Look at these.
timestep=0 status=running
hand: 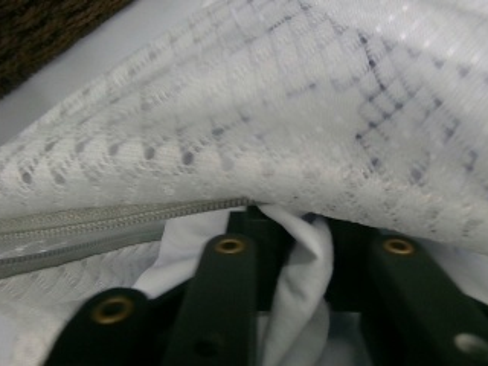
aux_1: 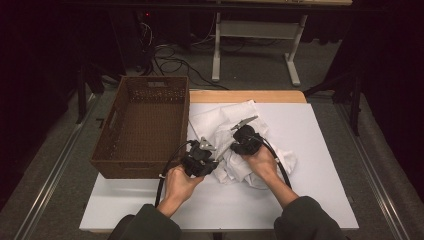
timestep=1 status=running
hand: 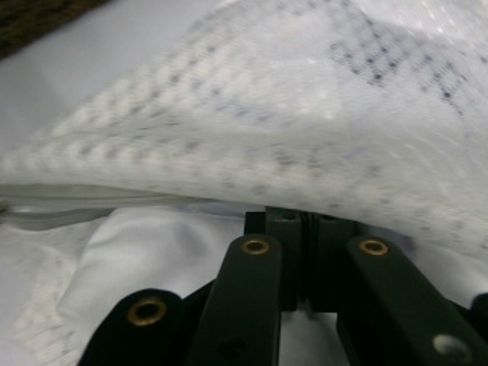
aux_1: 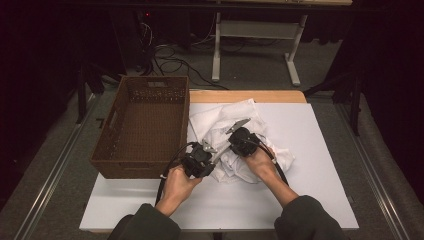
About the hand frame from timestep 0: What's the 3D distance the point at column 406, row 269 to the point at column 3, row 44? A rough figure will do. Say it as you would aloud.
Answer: twenty centimetres
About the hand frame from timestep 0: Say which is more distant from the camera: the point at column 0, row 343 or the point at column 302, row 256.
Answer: the point at column 0, row 343
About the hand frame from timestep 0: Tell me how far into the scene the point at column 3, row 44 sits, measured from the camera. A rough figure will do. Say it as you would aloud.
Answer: seventeen centimetres
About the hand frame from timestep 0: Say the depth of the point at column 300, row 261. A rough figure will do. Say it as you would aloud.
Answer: eight centimetres
